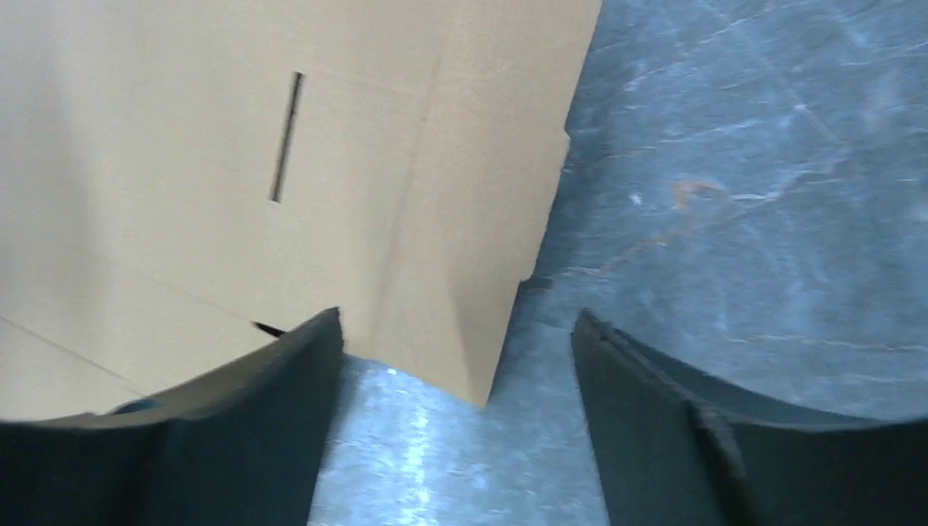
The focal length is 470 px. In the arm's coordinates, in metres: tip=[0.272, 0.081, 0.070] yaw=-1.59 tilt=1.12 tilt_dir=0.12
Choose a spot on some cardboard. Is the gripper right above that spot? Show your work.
Cardboard: pixel (146, 88)
Where the gripper would land: (494, 330)
Gap right in the picture ≈ -0.176 m
Gap up in the picture ≈ 0.127 m
Picture right, in the arm's axes = (cos(yaw), sin(yaw)) = (cos(-1.59), sin(-1.59)) = (-0.019, -1.000)
Picture up, in the arm's axes = (-sin(yaw), cos(yaw)) = (1.000, -0.019)
Move = gap right × picture right + gap up × picture up = -0.176 × (-0.019, -1.000) + 0.127 × (1.000, -0.019) = (0.130, 0.174) m
Target = tip + move = (0.272, 0.081) + (0.130, 0.174) = (0.402, 0.255) m
Length of the move = √(0.130² + 0.174²) = 0.217 m
Lined up (within 0.02 m)? 0.217 ≥ 0.02, so no
